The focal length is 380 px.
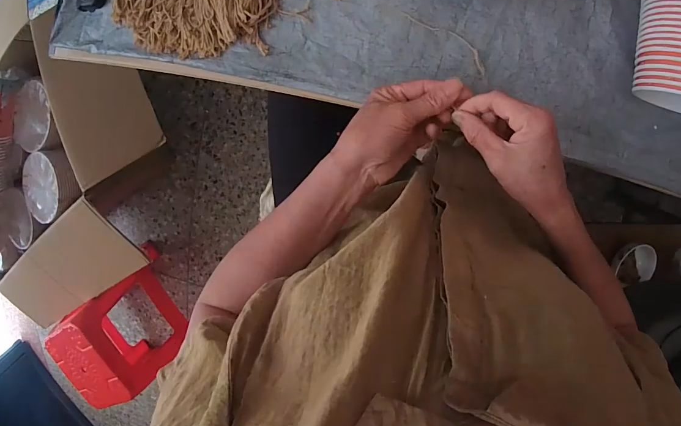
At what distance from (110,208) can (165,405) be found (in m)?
1.130

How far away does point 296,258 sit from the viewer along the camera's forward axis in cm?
36.6

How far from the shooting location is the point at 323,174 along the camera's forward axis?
0.343 meters

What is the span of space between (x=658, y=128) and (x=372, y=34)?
16.73 inches

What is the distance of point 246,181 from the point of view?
3.723 ft

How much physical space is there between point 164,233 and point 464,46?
3.833 ft

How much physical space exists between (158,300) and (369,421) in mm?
1217

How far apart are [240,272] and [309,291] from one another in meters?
0.128

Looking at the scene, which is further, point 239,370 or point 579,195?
point 579,195

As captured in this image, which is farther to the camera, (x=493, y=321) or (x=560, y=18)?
(x=560, y=18)

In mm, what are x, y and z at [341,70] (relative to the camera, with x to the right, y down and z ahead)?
(-2, -159, 399)

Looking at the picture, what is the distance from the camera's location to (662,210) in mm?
938

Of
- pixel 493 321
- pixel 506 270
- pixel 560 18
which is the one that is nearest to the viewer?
pixel 493 321

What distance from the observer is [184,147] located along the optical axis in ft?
3.733

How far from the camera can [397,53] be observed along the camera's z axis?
0.388 metres

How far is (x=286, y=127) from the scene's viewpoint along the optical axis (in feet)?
1.898

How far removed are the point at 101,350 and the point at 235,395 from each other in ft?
3.056

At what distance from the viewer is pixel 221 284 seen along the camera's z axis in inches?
14.16

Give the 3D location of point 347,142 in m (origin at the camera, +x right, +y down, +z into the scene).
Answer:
(0.006, -0.064, 0.338)

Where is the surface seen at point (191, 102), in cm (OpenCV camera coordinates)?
(-47.4, -33.3, 107.9)

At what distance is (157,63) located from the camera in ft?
1.326

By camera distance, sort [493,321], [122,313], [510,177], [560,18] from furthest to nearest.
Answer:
[122,313] → [560,18] → [510,177] → [493,321]
